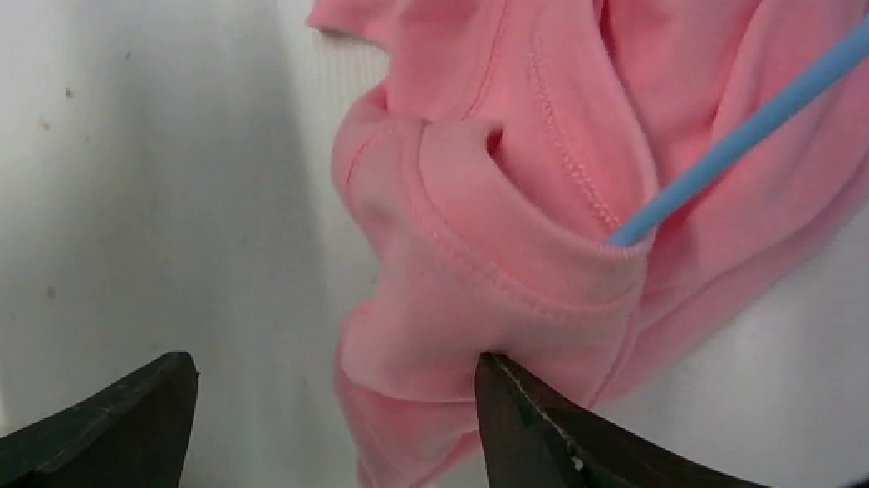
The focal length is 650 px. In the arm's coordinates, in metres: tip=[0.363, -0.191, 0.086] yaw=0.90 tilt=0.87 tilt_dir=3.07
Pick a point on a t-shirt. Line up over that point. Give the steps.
T-shirt: pixel (519, 141)
Going straight down, the gripper lands at: (367, 349)
Offset right in the picture ≈ 0.032 m
Offset up in the picture ≈ 0.051 m
Picture right, in the arm's axes = (cos(yaw), sin(yaw)) = (cos(0.90), sin(0.90)) = (0.622, 0.783)
Picture up, in the arm's axes = (-sin(yaw), cos(yaw)) = (-0.783, 0.622)
Move = offset right × picture right + offset up × picture up = 0.032 × (0.622, 0.783) + 0.051 × (-0.783, 0.622) = (-0.020, 0.057) m
New position = tip + move = (0.363, -0.191) + (-0.020, 0.057) = (0.343, -0.134) m
Distance to move = √((-0.020)² + 0.057²) = 0.060 m
Already lined up (within 0.02 m)? 0.060 ≥ 0.02, so no
